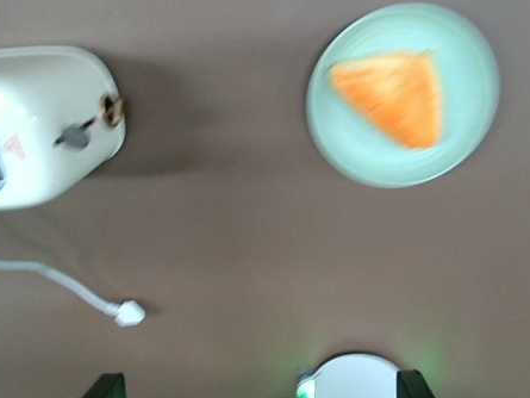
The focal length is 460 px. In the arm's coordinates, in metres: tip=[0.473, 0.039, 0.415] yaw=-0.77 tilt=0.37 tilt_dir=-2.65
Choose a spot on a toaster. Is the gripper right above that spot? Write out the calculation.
Toaster: pixel (27, 119)
Where the gripper would land: (327, 87)
Error right in the image ≈ -0.259 m
Error up in the image ≈ 0.008 m, after correcting for the viewing angle (in raw pixels, the point is below the landing spot)
Image right, in the arm's axes = (cos(yaw), sin(yaw)) = (cos(-0.77), sin(-0.77)) = (0.718, -0.696)
Image up, in the arm's axes = (-sin(yaw), cos(yaw)) = (0.696, 0.718)
Move = error right × image right + error up × image up = -0.259 × (0.718, -0.696) + 0.008 × (0.696, 0.718) = (-0.180, 0.186) m
Target = tip + move = (0.473, 0.039) + (-0.180, 0.186) = (0.293, 0.225) m
Length of the move = √((-0.180)² + 0.186²) = 0.259 m
Lined up (within 0.02 m)? 0.259 ≥ 0.02, so no
